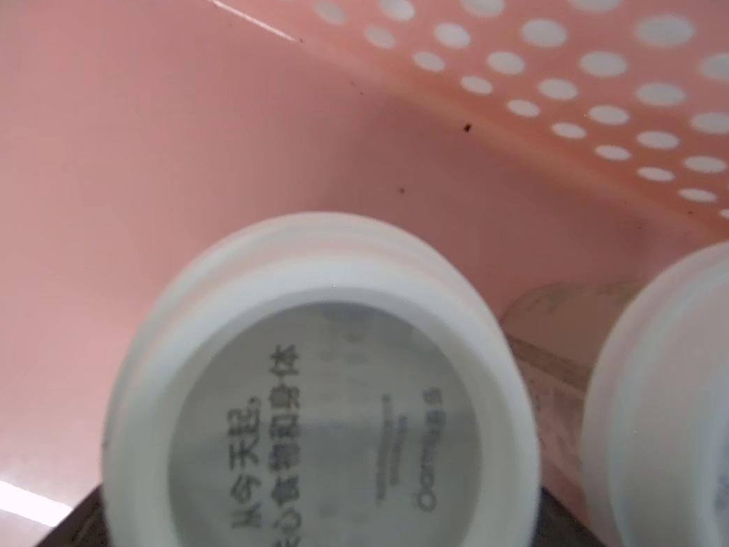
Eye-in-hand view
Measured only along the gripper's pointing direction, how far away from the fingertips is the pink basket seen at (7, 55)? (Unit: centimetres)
Around 8.2 cm
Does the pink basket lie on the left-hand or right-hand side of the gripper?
Left
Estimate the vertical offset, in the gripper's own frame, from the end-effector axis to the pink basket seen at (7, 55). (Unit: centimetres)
Up: 7.2 cm
